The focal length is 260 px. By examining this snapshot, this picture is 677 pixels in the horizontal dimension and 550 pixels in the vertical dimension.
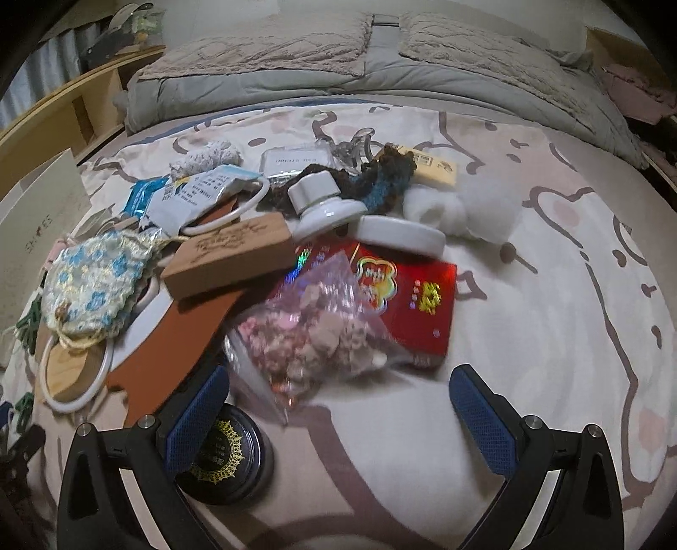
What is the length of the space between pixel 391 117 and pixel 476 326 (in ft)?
0.967

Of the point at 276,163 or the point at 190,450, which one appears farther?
the point at 276,163

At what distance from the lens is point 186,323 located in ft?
0.378

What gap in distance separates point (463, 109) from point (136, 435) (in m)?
0.712

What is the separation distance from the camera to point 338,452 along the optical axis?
3.79 inches

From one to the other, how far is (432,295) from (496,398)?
0.056 meters

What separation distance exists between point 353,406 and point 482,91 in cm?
77.1

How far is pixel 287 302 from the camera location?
11.5cm

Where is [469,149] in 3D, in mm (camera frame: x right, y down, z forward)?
(167, -184, 273)

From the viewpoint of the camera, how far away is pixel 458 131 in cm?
29.3

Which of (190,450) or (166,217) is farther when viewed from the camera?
(166,217)

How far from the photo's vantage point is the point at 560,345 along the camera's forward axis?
0.377ft

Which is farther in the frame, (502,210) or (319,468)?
(502,210)

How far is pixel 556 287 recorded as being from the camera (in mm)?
140

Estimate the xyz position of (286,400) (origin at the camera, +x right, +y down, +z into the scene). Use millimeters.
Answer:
(-24, 49, 109)

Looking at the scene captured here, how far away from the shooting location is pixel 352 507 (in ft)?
0.264

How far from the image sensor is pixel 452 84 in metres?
0.471

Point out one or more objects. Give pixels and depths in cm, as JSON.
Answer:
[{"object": "grey quilt", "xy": [372, 72], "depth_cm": 48.0}, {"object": "carved wooden block", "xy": [231, 258], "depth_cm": 11.6}, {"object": "black round tin", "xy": [229, 461], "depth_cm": 8.1}, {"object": "red packet", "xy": [419, 301], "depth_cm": 11.5}]
